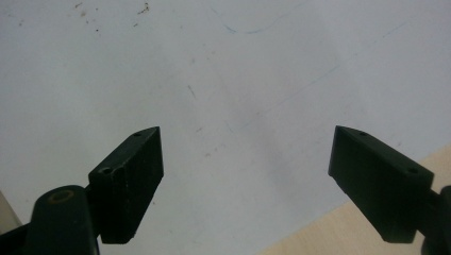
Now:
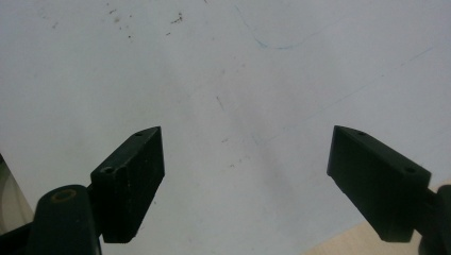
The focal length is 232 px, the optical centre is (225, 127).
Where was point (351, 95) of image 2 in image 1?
[325, 76]
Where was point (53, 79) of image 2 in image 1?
[24, 77]
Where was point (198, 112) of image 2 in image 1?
[170, 102]
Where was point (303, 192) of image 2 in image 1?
[281, 179]
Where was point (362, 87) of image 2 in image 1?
[336, 68]
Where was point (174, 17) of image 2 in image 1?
[141, 7]
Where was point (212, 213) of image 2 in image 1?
[190, 203]
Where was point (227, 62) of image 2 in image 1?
[196, 50]
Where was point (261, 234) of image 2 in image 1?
[240, 222]
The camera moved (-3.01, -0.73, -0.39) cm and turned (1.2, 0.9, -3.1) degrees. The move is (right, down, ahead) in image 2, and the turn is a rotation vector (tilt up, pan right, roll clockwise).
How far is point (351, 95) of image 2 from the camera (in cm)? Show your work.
Same point in image 1: (325, 76)
Lens distortion: small
Without the rotation = (325, 76) rotated by (-1.2, -0.9, 3.1) degrees = (323, 87)
Disparity in x = 323 - 351 = -28 px
Pixels from centre = 323 - 225 = 98 px
Depth = (focal length * move right - pixels from centre * move ahead) / disparity = (232 * (-3.01) - 98 * (-0.39)) / (-28) = (-698.32 - (-38.22)) / (-28) = -660.1 / (-28) = 23.6 cm
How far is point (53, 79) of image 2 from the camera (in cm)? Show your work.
Same point in image 1: (24, 77)
Lens distortion: small
Without the rotation = (24, 77) rotated by (-1.2, -0.9, 3.1) degrees = (21, 70)
Disparity in x = 21 - 53 = -32 px
Pixels from centre = 21 - 225 = -204 px
Depth = (focal length * move right - pixels from centre * move ahead) / disparity = (232 * (-3.01) - (-204) * (-0.39)) / (-32) = (-698.32 - 79.56) / (-32) = -777.88 / (-32) = 24.3 cm
